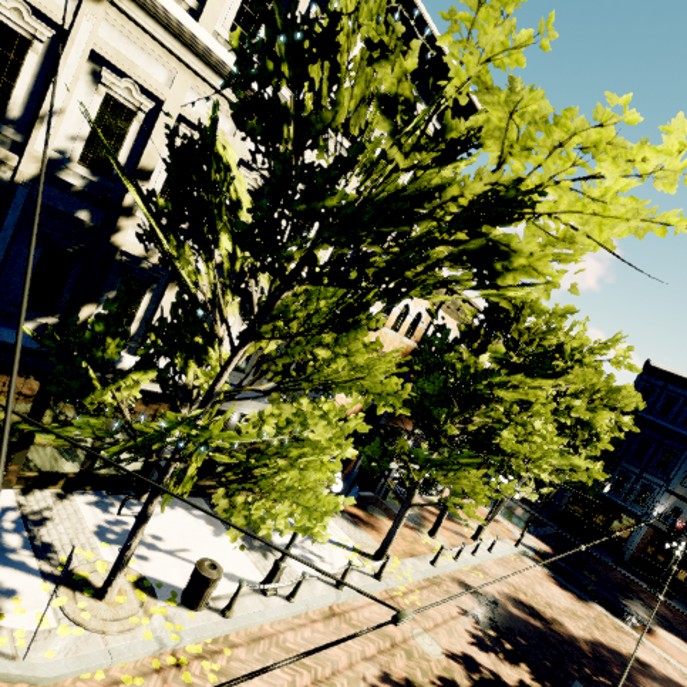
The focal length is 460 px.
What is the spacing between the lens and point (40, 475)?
1006 cm

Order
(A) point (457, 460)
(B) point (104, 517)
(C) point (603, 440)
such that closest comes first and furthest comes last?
(B) point (104, 517)
(A) point (457, 460)
(C) point (603, 440)

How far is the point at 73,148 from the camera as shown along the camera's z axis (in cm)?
839

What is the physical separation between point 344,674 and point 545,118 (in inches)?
425

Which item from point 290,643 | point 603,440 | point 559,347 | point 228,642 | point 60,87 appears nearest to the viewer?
point 60,87

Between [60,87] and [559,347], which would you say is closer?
[60,87]

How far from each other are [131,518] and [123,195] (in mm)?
7563

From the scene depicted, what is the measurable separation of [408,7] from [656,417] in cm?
3596

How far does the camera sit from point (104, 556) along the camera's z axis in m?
9.17

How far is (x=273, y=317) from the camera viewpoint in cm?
898

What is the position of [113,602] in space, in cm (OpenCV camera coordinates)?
(-439, 494, 815)

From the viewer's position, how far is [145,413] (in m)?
11.4

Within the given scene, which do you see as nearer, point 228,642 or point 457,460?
point 228,642

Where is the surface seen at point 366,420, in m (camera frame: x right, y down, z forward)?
(0.89, 3.17, 18.30)

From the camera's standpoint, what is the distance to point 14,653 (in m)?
6.41

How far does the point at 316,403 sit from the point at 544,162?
470 cm

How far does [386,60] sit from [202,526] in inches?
449

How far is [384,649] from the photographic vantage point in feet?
36.2

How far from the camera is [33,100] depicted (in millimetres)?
7796

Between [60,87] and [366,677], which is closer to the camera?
[60,87]

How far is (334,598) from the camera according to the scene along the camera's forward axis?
1180cm

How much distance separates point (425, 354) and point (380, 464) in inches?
157

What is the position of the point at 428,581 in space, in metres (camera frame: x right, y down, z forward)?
(2.99, 8.45, 15.79)
